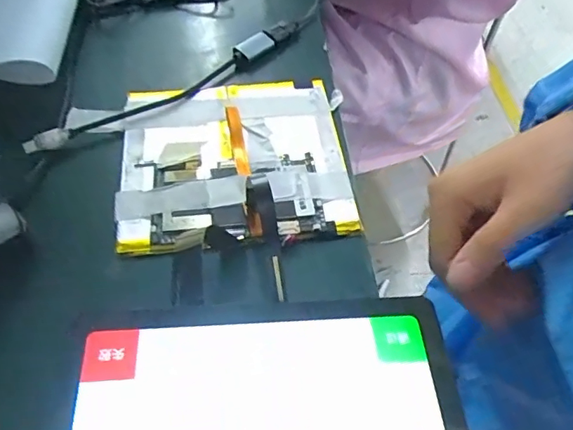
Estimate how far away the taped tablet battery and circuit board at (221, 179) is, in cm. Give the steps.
Endpoints: (115, 194), (347, 169)
Actual size ~ 13.8 cm
Size in pixels = sqrt((347 - 115)**2 + (194 - 169)**2) = 233 px
Focal length ~ 500 px
Distance = focal length * actual size / size in pixels = 500 * 13.8 / 233 = 29.6 cm
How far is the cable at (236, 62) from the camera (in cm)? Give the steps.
Endpoints: (32, 152), (299, 29)
Actual size ~ 19.3 cm
Size in pixels = sqrt((299 - 32)**2 + (152 - 29)**2) = 294 px
Distance = focal length * actual size / size in pixels = 500 * 19.3 / 294 = 32.8 cm
